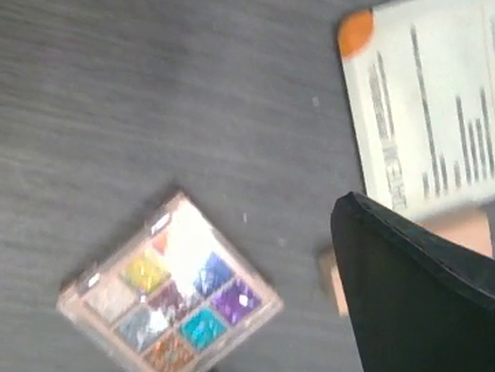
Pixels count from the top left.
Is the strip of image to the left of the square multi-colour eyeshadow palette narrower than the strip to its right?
yes
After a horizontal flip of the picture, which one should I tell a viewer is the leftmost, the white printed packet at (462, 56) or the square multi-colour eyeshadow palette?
the white printed packet
